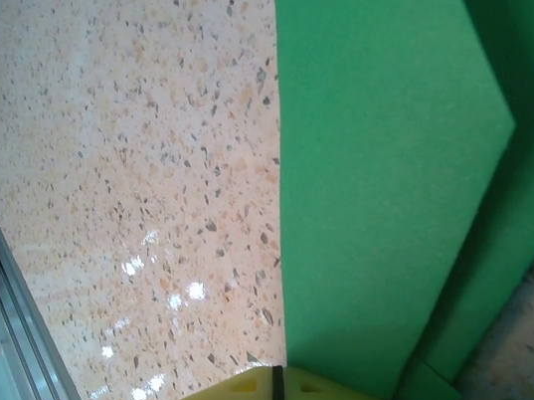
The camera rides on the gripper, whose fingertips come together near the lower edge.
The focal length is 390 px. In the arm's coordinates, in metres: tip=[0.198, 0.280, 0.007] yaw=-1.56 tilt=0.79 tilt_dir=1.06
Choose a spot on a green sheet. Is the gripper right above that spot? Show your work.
Green sheet: at (397, 124)
Going straight down, the gripper lands at: (284, 384)
Gap right in the picture ~ 0.029 m
Gap up in the picture ~ 0.058 m
Picture right, in the arm's axes = (cos(yaw), sin(yaw)) = (cos(-1.56), sin(-1.56)) = (0.011, -1.000)
Picture up, in the arm's axes = (-sin(yaw), cos(yaw)) = (1.000, 0.011)
Move = gap right * picture right + gap up * picture up = 0.029 * (0.011, -1.000) + 0.058 * (1.000, 0.011) = (0.058, -0.028) m
New position = tip + move = (0.198, 0.280) + (0.058, -0.028) = (0.256, 0.252) m
Distance to move = sqrt(0.058**2 + (-0.028)**2) = 0.064 m
Lined up (within 0.02 m)? 0.064 >= 0.02, so no
